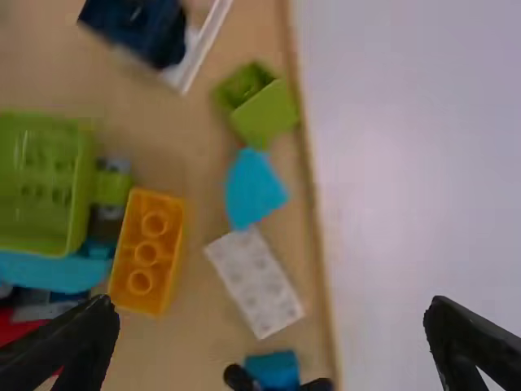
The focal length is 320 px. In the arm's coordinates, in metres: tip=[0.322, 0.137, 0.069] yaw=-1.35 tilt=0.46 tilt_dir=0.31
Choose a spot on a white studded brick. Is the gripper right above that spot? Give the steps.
White studded brick: pixel (254, 281)
Spot straight below the gripper: (276, 257)
Gap right in the image ≈ -0.012 m
Gap up in the image ≈ -0.014 m
Image right, in the arm's axes = (cos(yaw), sin(yaw)) = (cos(-1.35), sin(-1.35)) = (0.219, -0.976)
Image up, in the arm's axes = (-sin(yaw), cos(yaw)) = (0.976, 0.219)
Move = gap right × image right + gap up × image up = -0.012 × (0.219, -0.976) + (-0.014) × (0.976, 0.219) = (-0.016, 0.009) m
Goal = tip + move = (0.322, 0.137) + (-0.016, 0.009) = (0.306, 0.146) m
Length of the move = √((-0.016)² + 0.009²) = 0.018 m
Lined up (within 0.02 m)? 0.018 < 0.02, so yes
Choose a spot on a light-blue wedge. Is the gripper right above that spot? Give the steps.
Light-blue wedge: pixel (254, 187)
Spot straight below the gripper: (276, 257)
Gap right in the image ≈ -0.009 m
Gap up in the image ≈ 0.040 m
Image right, in the arm's axes = (cos(yaw), sin(yaw)) = (cos(-1.35), sin(-1.35)) = (0.219, -0.976)
Image up, in the arm's axes = (-sin(yaw), cos(yaw)) = (0.976, 0.219)
Move = gap right × image right + gap up × image up = -0.009 × (0.219, -0.976) + 0.040 × (0.976, 0.219) = (0.037, 0.018) m
Goal = tip + move = (0.322, 0.137) + (0.037, 0.018) = (0.359, 0.155) m
Length of the move = √(0.037² + 0.018²) = 0.041 m
Lined up (within 0.02 m)? 0.041 ≥ 0.02, so no
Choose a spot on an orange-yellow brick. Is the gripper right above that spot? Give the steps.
Orange-yellow brick: pixel (147, 252)
Spot straight below the gripper: (276, 257)
Gap right in the image ≈ -0.067 m
Gap up in the image ≈ 0.007 m
Image right, in the arm's axes = (cos(yaw), sin(yaw)) = (cos(-1.35), sin(-1.35)) = (0.219, -0.976)
Image up, in the arm's axes = (-sin(yaw), cos(yaw)) = (0.976, 0.219)
Move = gap right × image right + gap up × image up = -0.067 × (0.219, -0.976) + 0.007 × (0.976, 0.219) = (-0.008, 0.067) m
Goal = tip + move = (0.322, 0.137) + (-0.008, 0.067) = (0.314, 0.204) m
Length of the move = √((-0.008)² + 0.067²) = 0.067 m
Lined up (within 0.02 m)? 0.067 ≥ 0.02, so no
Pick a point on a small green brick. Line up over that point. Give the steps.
Small green brick: pixel (264, 114)
Spot straight below the gripper: (276, 257)
Gap right in the image ≈ -0.004 m
Gap up in the image ≈ 0.079 m
Image right, in the arm's axes = (cos(yaw), sin(yaw)) = (cos(-1.35), sin(-1.35)) = (0.219, -0.976)
Image up, in the arm's axes = (-sin(yaw), cos(yaw)) = (0.976, 0.219)
Move = gap right × image right + gap up × image up = -0.004 × (0.219, -0.976) + 0.079 × (0.976, 0.219) = (0.076, 0.021) m
Goal = tip + move = (0.322, 0.137) + (0.076, 0.021) = (0.398, 0.158) m
Length of the move = √(0.076² + 0.021²) = 0.079 m
Lined up before the move (within 0.02 m)? 0.079 ≥ 0.02, so no
